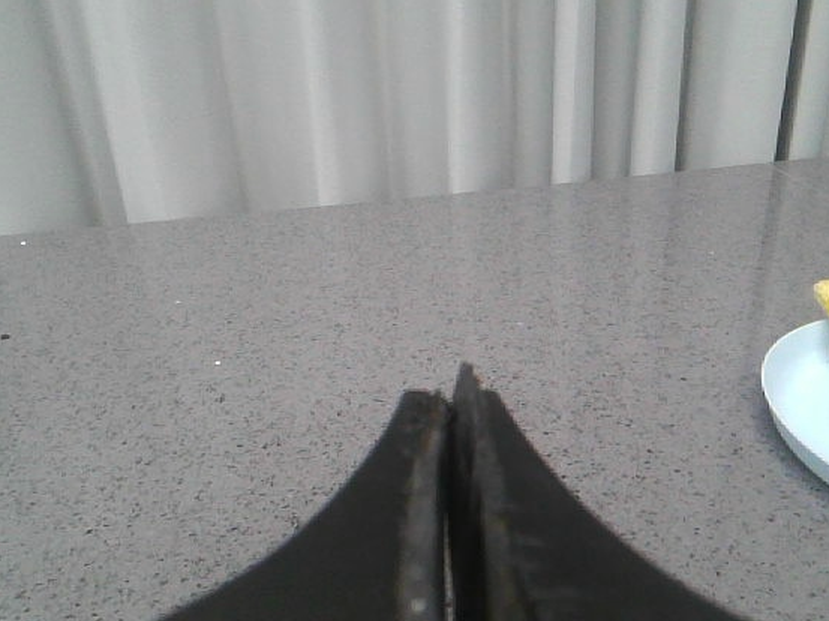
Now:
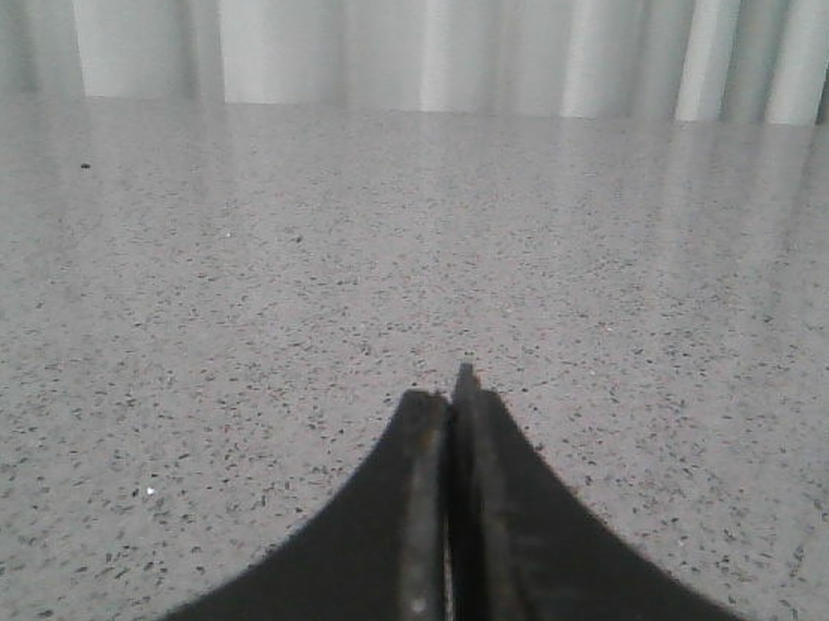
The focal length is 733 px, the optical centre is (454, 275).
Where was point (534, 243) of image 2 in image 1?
[432, 366]
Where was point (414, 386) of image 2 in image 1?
hidden
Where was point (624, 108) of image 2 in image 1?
[506, 179]
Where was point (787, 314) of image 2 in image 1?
[644, 415]
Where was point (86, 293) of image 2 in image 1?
[33, 500]
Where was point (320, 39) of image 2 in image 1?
[213, 154]
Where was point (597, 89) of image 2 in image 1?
[479, 167]
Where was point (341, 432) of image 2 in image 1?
hidden
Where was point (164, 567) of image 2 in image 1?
out of view
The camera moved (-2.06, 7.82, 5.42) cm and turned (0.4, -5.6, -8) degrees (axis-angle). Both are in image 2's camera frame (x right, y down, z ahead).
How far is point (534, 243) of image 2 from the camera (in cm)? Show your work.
Match in image 1: (432, 366)
Lens distortion: small
Corrected for the turn = (432, 366) rotated by (-0.4, 5.6, 8) degrees = (491, 372)
Disparity in y = 372 − 243 = 129 px
Pixels from centre = 372 − 275 = 97 px
Depth = (focal length × move down − pixels from centre × move ahead) / disparity = (733 × 7.82 − 97 × 5.42) / 129 = (5732.06 − 525.74) / 129 = 5206.32 / 129 = 40.4 cm
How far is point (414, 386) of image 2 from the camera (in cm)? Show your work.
Match in image 1: hidden, so can't triangulate
Depth ≈ 27.1 cm
